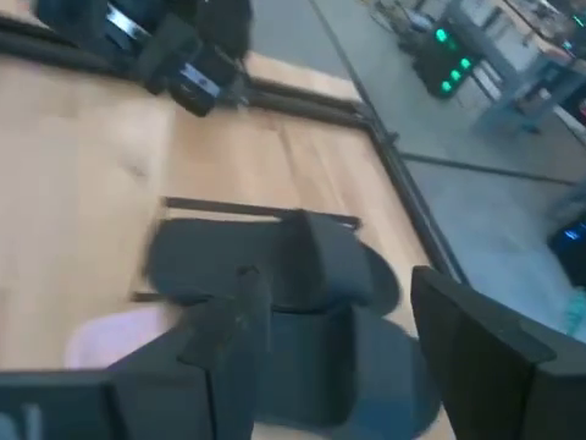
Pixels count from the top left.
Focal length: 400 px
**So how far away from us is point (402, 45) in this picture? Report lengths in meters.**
4.16

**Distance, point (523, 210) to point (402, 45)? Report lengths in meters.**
2.19

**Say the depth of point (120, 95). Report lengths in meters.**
0.63

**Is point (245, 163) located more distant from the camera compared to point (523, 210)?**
Nope

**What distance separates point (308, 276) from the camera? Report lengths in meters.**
0.35

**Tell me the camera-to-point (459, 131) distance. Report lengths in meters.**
3.51

